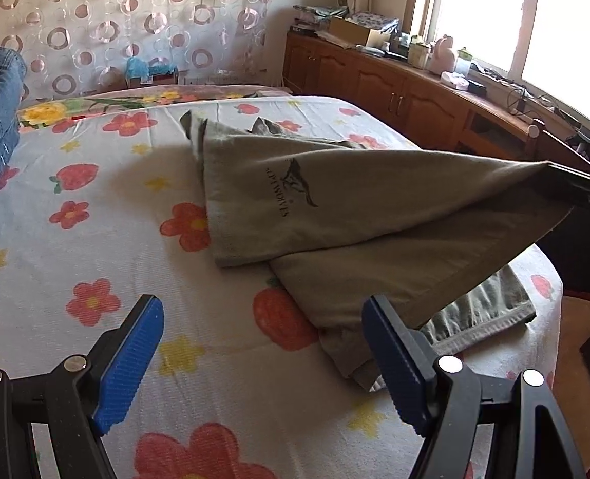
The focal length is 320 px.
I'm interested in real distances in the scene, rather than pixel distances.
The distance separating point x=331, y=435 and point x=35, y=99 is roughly 84.2 in.
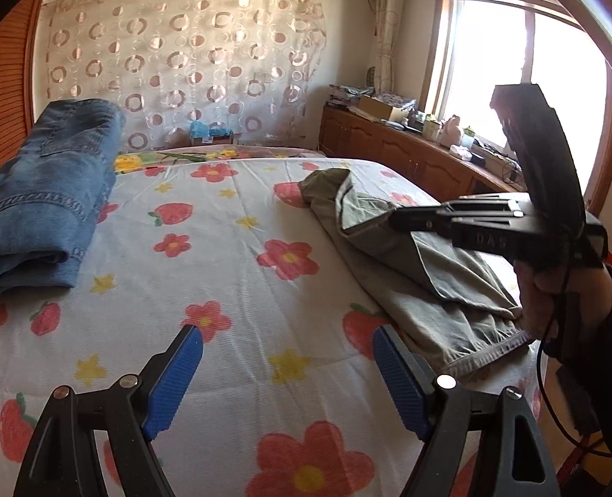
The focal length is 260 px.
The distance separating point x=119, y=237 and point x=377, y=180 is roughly 15.3 in.
